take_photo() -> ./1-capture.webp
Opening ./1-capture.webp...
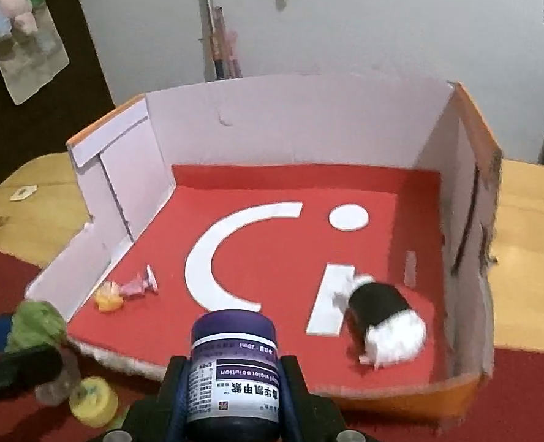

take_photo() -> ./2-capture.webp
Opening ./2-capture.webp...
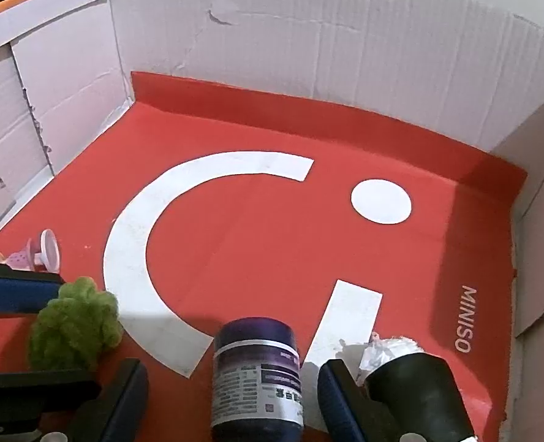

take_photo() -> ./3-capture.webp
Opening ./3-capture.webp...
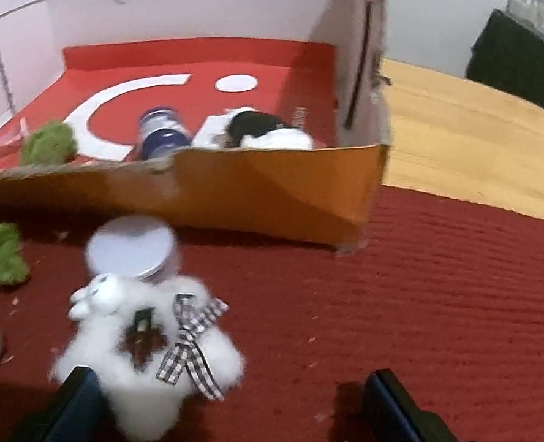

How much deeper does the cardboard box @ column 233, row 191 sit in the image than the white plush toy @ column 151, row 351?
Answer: ~2.7cm
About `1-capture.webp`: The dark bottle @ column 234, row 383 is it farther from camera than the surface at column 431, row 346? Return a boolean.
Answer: False
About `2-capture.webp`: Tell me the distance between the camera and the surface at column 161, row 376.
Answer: ~13.0cm
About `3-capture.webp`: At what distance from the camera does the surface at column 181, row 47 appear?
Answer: ~29.7cm
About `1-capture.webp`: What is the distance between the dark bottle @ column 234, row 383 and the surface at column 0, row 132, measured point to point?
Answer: ~128.2cm
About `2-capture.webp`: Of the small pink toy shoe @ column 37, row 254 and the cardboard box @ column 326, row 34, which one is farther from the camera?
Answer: The cardboard box
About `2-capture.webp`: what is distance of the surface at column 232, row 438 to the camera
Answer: ~9.7cm
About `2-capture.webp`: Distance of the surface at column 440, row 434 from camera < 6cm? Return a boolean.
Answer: False
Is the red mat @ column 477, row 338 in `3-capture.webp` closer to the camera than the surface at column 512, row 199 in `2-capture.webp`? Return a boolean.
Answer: True
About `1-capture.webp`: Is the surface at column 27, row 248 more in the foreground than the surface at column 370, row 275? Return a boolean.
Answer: False
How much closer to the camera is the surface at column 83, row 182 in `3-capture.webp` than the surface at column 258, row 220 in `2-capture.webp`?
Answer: 5.7cm
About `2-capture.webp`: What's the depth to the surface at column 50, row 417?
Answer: ~10.6cm
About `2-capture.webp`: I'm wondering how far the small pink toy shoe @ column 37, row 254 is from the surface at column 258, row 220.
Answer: ~11.3cm
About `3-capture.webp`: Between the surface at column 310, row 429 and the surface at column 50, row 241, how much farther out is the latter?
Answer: ~4.9cm
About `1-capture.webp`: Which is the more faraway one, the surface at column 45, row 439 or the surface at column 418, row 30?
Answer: The surface at column 418, row 30
